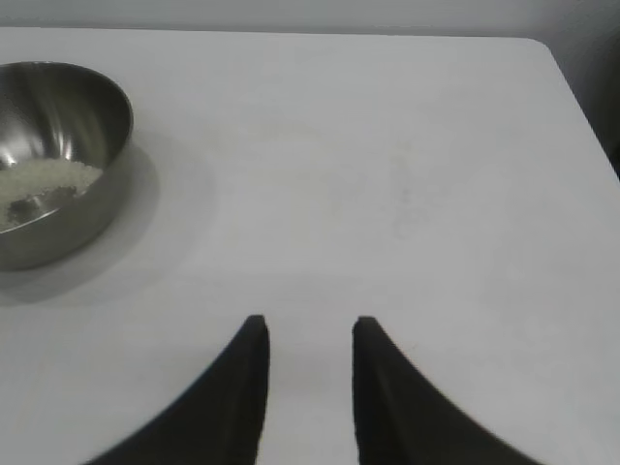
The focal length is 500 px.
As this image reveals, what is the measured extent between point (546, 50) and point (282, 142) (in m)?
0.33

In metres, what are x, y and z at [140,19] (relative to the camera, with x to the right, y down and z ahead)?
(-0.206, -0.242, 0.601)

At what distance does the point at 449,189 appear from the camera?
42.4cm

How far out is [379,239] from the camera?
39.1cm

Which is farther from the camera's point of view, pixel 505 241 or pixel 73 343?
pixel 505 241

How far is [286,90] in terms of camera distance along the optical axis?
513 millimetres

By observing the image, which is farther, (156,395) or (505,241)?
(505,241)

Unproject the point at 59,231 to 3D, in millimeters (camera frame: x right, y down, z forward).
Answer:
(-170, 6, 337)

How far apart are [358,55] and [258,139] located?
0.17 metres

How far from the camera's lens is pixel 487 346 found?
0.34 m

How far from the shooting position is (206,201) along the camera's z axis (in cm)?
41.6

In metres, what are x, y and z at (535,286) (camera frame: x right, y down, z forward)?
(0.163, 0.047, 0.368)

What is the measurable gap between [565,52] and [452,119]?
24.3cm

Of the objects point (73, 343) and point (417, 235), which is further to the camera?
point (417, 235)

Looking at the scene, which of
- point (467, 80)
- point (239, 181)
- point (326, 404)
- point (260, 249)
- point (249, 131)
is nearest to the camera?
point (326, 404)

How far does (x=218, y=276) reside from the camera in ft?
1.21

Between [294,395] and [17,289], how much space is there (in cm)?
21.8

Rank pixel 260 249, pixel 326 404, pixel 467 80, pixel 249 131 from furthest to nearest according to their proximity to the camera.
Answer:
pixel 467 80, pixel 249 131, pixel 260 249, pixel 326 404

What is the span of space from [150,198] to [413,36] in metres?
0.36

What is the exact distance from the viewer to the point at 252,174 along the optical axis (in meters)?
0.43

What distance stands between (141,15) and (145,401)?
467 mm

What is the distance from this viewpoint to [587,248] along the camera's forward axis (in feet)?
1.27

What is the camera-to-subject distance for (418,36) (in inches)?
22.99
